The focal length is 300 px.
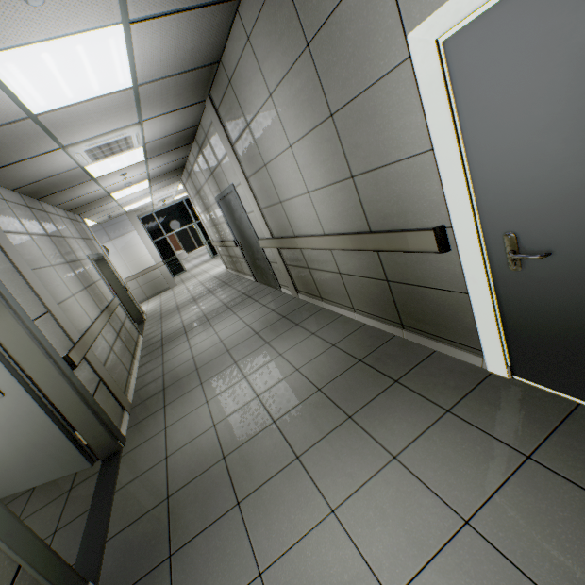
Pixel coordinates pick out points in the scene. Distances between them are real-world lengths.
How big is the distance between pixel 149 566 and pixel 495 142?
3.17 metres

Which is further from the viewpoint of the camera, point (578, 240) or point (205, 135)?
point (205, 135)

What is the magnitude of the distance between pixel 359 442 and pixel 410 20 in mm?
2510

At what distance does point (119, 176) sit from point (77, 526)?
596cm

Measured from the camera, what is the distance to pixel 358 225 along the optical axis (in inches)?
109

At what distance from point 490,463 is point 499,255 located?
117 cm

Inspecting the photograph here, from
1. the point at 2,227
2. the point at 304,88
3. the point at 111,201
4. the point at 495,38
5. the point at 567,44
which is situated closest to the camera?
the point at 567,44

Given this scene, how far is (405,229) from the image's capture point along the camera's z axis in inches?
88.1

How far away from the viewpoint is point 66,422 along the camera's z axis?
9.98 feet

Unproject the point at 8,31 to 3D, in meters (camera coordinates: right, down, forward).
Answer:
(-1.78, -1.63, 1.90)

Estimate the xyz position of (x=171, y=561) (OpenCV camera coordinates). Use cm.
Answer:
(-77, 171, 190)

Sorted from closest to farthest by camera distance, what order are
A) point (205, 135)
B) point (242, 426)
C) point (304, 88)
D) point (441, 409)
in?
point (441, 409)
point (304, 88)
point (242, 426)
point (205, 135)

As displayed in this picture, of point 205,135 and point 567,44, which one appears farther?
point 205,135

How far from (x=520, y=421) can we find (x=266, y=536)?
1673 millimetres

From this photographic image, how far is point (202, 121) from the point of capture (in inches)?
200

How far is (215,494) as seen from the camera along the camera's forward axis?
7.31 ft

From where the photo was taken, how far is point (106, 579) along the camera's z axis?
197 cm

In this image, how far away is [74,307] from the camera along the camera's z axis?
422cm

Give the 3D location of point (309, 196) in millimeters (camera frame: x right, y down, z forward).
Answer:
(180, -1037, 3282)

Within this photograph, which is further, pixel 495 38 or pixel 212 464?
pixel 212 464

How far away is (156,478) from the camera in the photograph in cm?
264

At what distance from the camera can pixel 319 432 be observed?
2.36 metres

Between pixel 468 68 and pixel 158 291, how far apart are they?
12.7m
